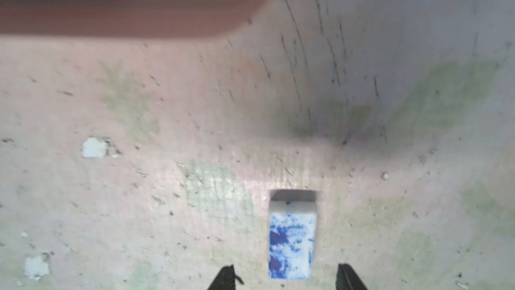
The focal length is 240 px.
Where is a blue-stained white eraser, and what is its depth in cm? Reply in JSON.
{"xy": [292, 214], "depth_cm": 12.2}
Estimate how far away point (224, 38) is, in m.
0.100
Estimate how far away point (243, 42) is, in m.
0.101
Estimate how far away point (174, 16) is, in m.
0.096
